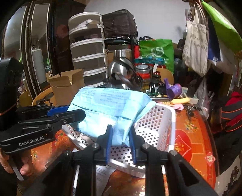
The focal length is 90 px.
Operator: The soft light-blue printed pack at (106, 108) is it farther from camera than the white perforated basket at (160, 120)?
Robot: no
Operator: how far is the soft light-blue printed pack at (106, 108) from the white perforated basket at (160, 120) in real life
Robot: 22.9 cm
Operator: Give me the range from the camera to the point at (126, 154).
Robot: 25.3 cm
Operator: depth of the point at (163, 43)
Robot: 68.7 cm
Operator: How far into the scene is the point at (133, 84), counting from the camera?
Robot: 32.4 cm
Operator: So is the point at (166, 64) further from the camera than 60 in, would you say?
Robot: no
